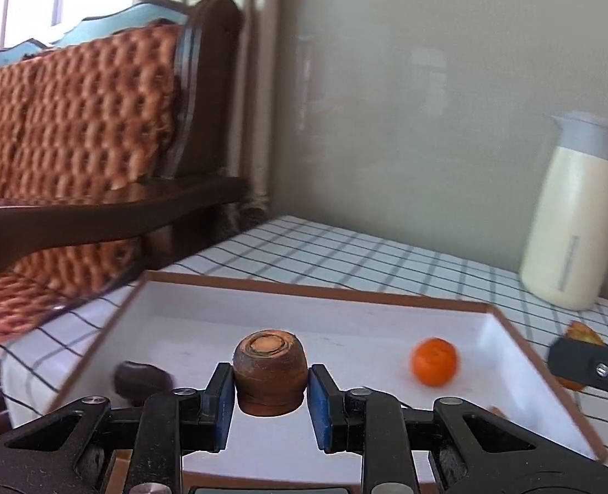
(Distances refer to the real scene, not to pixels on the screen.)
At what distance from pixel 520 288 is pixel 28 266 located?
3.060 ft

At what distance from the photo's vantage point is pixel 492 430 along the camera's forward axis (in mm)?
79

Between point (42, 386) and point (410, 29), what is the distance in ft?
2.356

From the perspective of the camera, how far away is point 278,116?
758 millimetres

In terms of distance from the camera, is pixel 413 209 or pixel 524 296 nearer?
pixel 524 296

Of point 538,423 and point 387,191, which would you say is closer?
point 538,423

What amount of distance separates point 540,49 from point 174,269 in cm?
65.7

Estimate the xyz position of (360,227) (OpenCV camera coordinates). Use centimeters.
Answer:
(10.3, -3.5, 74.6)

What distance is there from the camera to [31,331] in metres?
0.306

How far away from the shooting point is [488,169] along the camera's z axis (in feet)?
2.064

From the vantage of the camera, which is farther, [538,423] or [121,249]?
[121,249]

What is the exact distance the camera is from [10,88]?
82.0 centimetres

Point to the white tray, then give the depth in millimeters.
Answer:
[184,301], 353 millimeters

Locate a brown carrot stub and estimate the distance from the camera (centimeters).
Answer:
[271, 368], 12.9 centimeters

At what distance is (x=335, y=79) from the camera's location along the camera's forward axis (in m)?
0.699

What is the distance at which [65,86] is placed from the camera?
2.360ft

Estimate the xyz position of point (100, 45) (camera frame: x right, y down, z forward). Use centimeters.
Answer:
(-39.8, -41.4, 68.3)

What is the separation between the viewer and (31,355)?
0.278 meters

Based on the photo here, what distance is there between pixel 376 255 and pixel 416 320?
24.9cm
